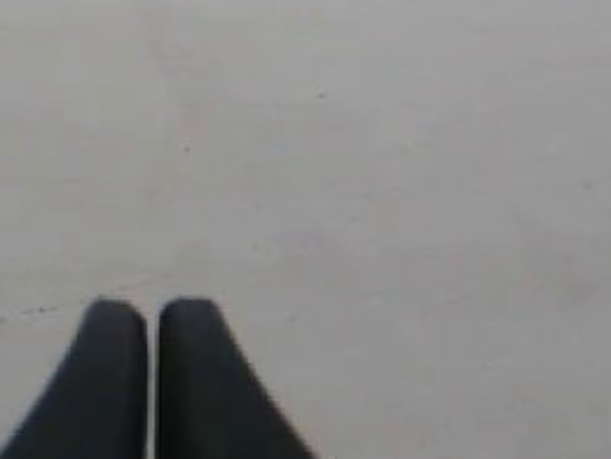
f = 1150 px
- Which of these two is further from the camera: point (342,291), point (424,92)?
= point (424,92)
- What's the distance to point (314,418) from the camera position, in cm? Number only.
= 32.9
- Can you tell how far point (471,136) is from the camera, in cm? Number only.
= 43.8
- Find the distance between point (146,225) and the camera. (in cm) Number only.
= 37.0
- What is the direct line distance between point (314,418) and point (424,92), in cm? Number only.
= 17.0
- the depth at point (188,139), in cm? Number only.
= 40.6
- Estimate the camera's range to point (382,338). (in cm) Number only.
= 35.5
